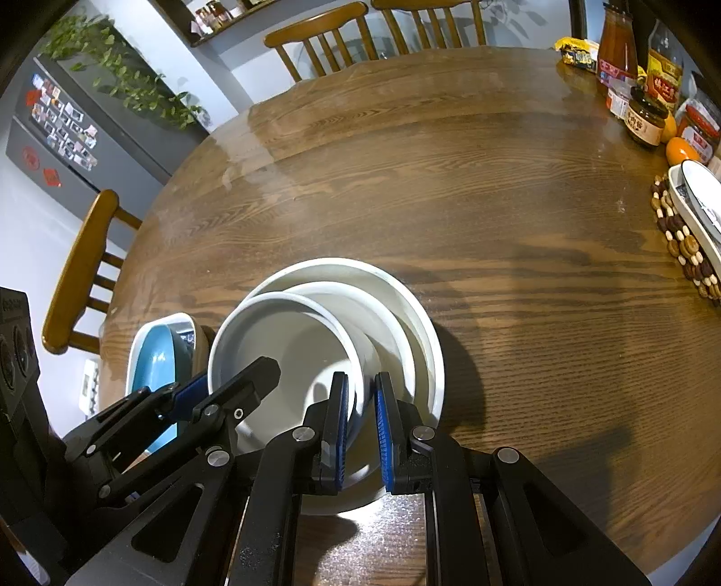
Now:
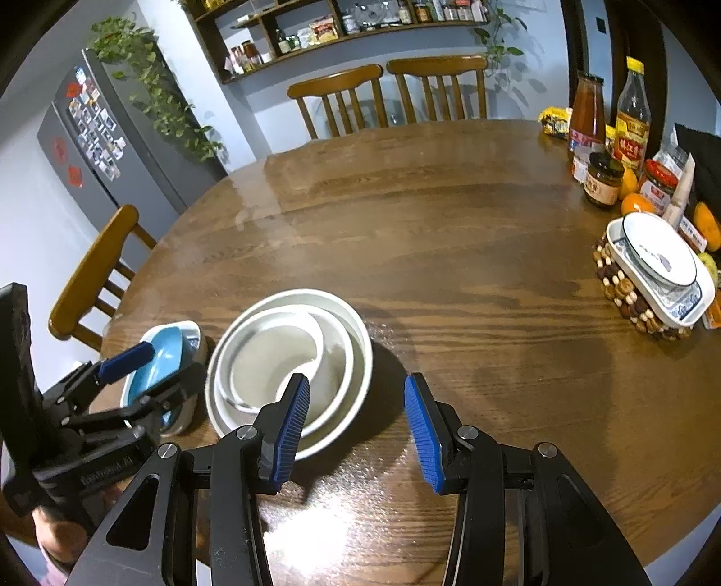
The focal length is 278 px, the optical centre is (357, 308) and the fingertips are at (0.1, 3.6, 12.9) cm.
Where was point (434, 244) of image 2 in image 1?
[473, 182]
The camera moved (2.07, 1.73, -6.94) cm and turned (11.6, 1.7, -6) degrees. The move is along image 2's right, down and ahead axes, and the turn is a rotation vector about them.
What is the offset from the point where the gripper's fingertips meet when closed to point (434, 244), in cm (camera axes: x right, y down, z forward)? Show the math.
In image 1: (473, 182)
Lens distortion: too large to triangulate
Depth by eye: about 30.8 cm
Right of the camera: about 8.8 cm
Down from the camera: about -7.4 cm
Offset = (right, down, depth) - fingertips = (8.8, -7.4, 30.8) - (0.1, 3.6, 12.9) = (8.7, -11.0, 17.9) cm
Is that point where the fingertips would close? no
